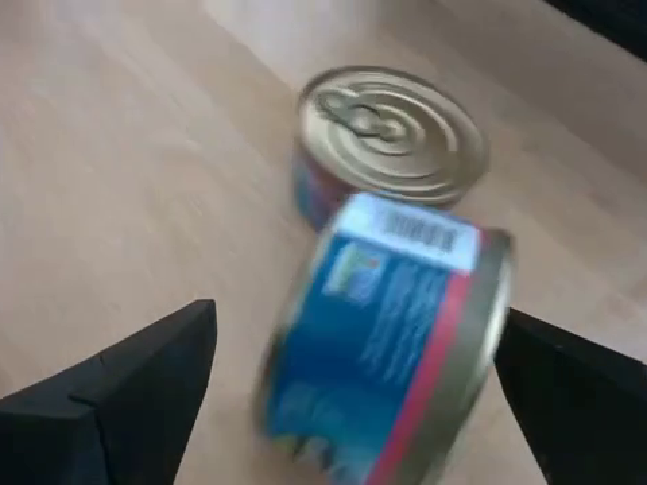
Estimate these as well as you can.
What's the depth of the tipped can located at 390,337 in this frame? 0.093 m
what is the distance from camera to the spot at pixel 630,33 minus the distance to the spot at pixel 632,464 0.310 m
If I'm looking through this camera, how far away is the spot at pixel 582,449? 0.076 m
Guess how far the spot at pixel 502,248 is from the lens. 0.106 m
